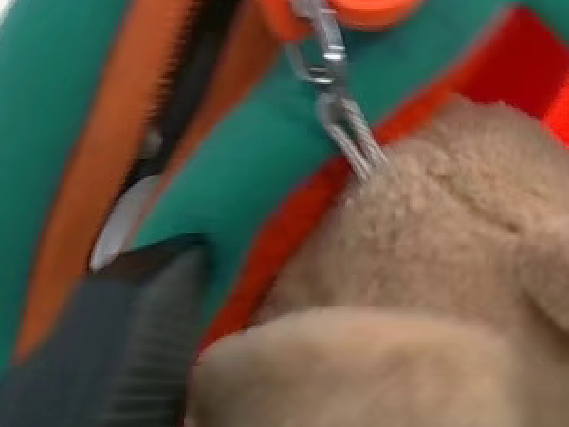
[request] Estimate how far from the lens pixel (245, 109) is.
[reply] 4.0 inches
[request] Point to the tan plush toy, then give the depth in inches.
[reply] (465, 386), 3.0 inches
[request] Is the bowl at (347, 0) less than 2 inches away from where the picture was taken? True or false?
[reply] not in frame
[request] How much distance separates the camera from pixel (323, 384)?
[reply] 3.1 inches
